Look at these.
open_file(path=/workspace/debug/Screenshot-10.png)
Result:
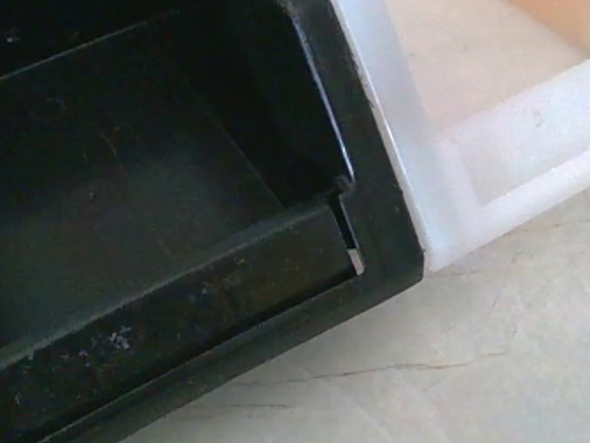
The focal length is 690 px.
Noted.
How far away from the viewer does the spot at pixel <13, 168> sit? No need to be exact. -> Around 0.23 m.
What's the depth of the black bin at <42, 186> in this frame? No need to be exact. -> The depth is 0.22 m.
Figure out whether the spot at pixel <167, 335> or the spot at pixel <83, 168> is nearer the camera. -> The spot at pixel <167, 335>, I think.
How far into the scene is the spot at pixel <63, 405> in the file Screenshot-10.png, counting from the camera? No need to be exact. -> The camera is 0.14 m from the spot at pixel <63, 405> in the file Screenshot-10.png.
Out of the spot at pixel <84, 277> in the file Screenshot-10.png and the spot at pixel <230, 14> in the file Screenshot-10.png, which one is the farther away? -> The spot at pixel <84, 277> in the file Screenshot-10.png, it's more distant.
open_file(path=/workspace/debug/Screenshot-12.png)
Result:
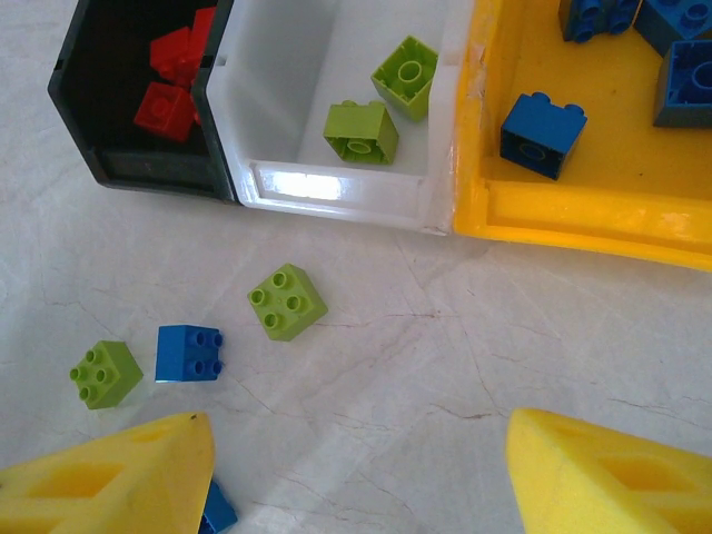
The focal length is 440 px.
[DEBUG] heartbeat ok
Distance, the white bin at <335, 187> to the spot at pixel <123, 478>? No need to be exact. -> About 0.17 m, straight-line.
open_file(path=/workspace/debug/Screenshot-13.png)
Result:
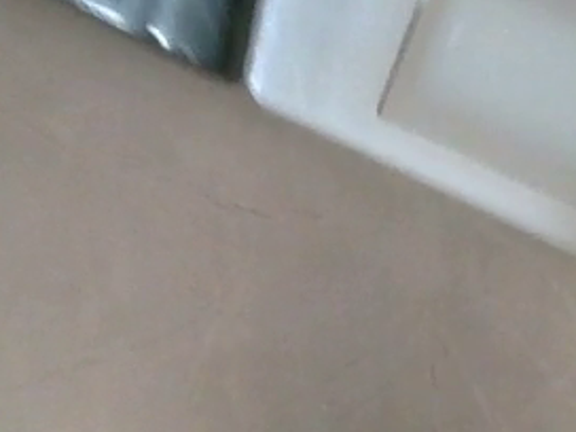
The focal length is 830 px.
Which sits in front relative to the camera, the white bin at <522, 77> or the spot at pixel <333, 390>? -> Going with the white bin at <522, 77>.
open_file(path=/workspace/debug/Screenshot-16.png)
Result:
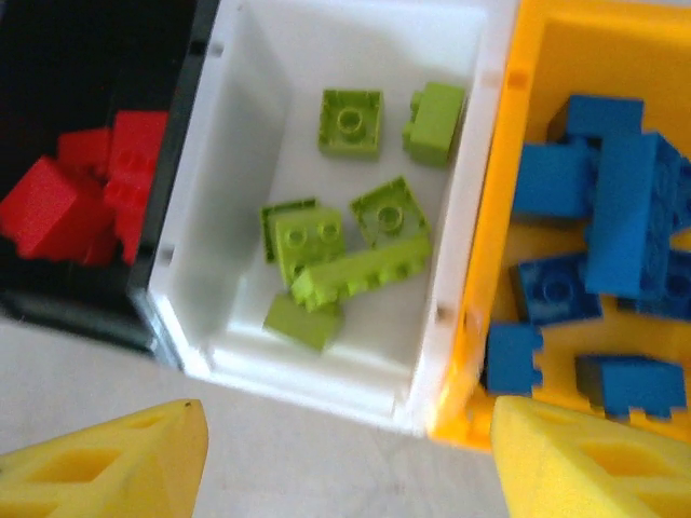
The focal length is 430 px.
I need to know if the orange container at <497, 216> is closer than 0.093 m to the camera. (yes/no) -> No
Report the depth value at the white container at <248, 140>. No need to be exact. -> Around 0.21 m.
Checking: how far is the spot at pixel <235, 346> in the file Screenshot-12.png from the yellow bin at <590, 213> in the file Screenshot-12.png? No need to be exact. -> That's roughly 0.20 m.
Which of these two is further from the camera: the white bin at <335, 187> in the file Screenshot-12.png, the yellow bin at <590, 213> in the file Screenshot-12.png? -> It's the white bin.
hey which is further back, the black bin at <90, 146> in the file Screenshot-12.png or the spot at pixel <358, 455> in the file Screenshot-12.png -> It's the black bin at <90, 146> in the file Screenshot-12.png.
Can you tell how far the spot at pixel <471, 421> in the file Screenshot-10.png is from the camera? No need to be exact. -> 0.16 m.
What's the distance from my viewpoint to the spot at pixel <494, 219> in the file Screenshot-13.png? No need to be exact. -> Looks like 0.12 m.
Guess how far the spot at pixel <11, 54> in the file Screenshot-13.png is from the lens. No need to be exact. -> I'd estimate 0.13 m.
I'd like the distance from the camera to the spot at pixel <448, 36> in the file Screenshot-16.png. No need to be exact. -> Somewhere near 0.18 m.
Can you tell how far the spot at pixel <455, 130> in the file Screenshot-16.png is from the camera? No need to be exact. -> It's about 0.21 m away.
